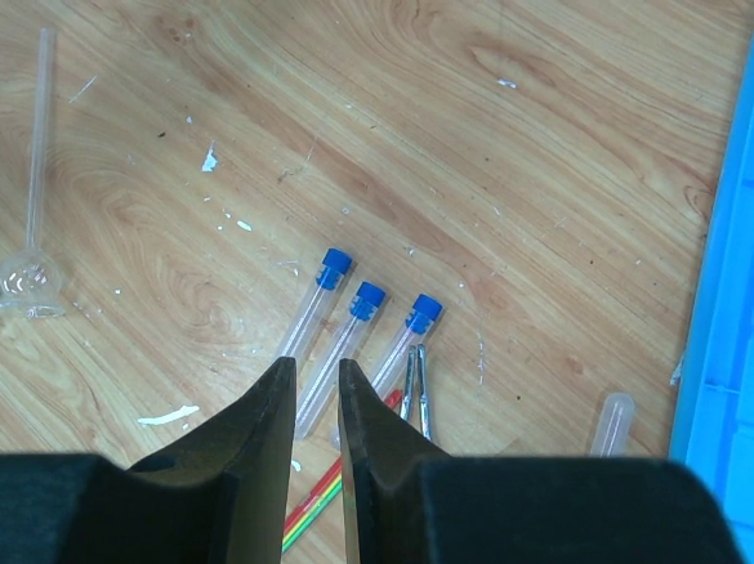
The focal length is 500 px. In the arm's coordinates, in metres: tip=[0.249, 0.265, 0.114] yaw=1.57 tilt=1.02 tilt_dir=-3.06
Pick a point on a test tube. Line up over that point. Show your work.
Test tube: at (369, 299)
Going straight down, the gripper lands at: (353, 374)
Offset right in the image ≈ 0.010 m
Offset up in the image ≈ 0.035 m
Image right, in the arm's axes = (cos(yaw), sin(yaw)) = (cos(1.57), sin(1.57)) = (0.001, 1.000)
Image up, in the arm's axes = (-sin(yaw), cos(yaw)) = (-1.000, 0.001)
Move = offset right × image right + offset up × image up = 0.010 × (0.001, 1.000) + 0.035 × (-1.000, 0.001) = (-0.035, 0.010) m
New position = tip + move = (0.249, 0.265) + (-0.035, 0.010) = (0.214, 0.275) m
Distance to move = √((-0.035)² + 0.010²) = 0.036 m
Lined up already (within 0.02 m)? 0.036 ≥ 0.02, so no
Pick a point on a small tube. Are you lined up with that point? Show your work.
Small tube: at (618, 411)
Going straight down, the gripper lands at: (353, 374)
Offset right in the image ≈ 0.119 m
Offset up in the image ≈ -0.017 m
Image right, in the arm's axes = (cos(yaw), sin(yaw)) = (cos(1.57), sin(1.57)) = (0.001, 1.000)
Image up, in the arm's axes = (-sin(yaw), cos(yaw)) = (-1.000, 0.001)
Move = offset right × image right + offset up × image up = 0.119 × (0.001, 1.000) + (-0.017) × (-1.000, 0.001) = (0.017, 0.119) m
New position = tip + move = (0.249, 0.265) + (0.017, 0.119) = (0.266, 0.384) m
Distance to move = √(0.017² + 0.119²) = 0.120 m
Lined up (within 0.02 m)? 0.120 ≥ 0.02, so no
